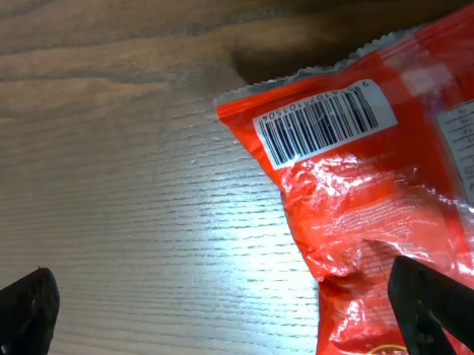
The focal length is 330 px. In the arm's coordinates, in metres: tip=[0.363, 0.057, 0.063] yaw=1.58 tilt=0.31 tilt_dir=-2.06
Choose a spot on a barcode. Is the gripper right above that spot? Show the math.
Barcode: pixel (332, 118)
Where the gripper would land: (256, 200)
Error right in the image ~ 0.029 m
Error up in the image ~ 0.046 m
Image right, in the arm's axes = (cos(yaw), sin(yaw)) = (cos(1.58), sin(1.58)) = (-0.009, 1.000)
Image up, in the arm's axes = (-sin(yaw), cos(yaw)) = (-1.000, -0.009)
Move = error right * image right + error up * image up = 0.029 * (-0.009, 1.000) + 0.046 * (-1.000, -0.009) = (-0.046, 0.029) m
Target = tip + move = (0.363, 0.057) + (-0.046, 0.029) = (0.317, 0.086) m
Distance to move = sqrt((-0.046)**2 + 0.029**2) = 0.054 m
Lined up (within 0.02 m)? 0.054 >= 0.02, so no
